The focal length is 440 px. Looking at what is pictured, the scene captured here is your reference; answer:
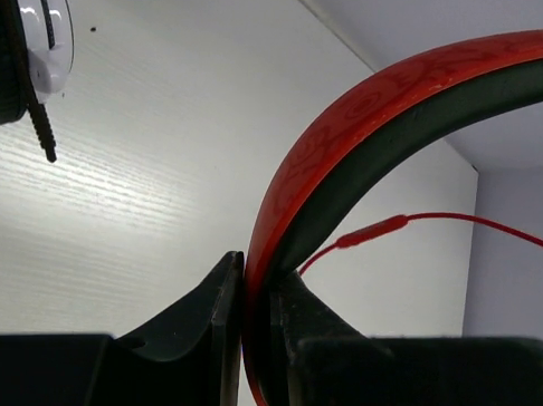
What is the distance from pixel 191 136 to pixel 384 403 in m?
0.372

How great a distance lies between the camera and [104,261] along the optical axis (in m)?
0.328

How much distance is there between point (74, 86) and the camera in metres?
0.313

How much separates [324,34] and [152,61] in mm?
250

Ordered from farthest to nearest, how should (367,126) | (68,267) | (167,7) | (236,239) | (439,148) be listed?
1. (439,148)
2. (236,239)
3. (167,7)
4. (68,267)
5. (367,126)

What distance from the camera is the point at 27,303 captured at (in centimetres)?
28.9

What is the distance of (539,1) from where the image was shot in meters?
0.454

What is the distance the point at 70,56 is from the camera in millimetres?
237

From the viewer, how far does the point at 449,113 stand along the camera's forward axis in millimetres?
96

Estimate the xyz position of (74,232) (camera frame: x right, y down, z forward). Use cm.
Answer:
(-14.1, 2.1, 31.2)

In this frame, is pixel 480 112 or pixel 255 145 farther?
pixel 255 145

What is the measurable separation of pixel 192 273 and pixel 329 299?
0.206 meters

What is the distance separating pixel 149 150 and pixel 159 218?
0.056m

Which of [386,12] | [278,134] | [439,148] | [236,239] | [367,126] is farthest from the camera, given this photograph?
[439,148]

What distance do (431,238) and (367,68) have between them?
0.313 meters

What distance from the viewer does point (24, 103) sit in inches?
8.88

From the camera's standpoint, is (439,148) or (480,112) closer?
(480,112)

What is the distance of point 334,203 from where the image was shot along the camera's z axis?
10.3cm

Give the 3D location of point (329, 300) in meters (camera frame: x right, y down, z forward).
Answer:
(0.070, 0.119, 0.528)

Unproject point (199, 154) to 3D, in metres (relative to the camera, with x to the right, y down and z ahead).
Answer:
(-0.064, -0.043, 0.393)

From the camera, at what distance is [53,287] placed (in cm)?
30.1

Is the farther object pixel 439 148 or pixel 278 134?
pixel 439 148

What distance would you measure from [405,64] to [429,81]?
13 millimetres
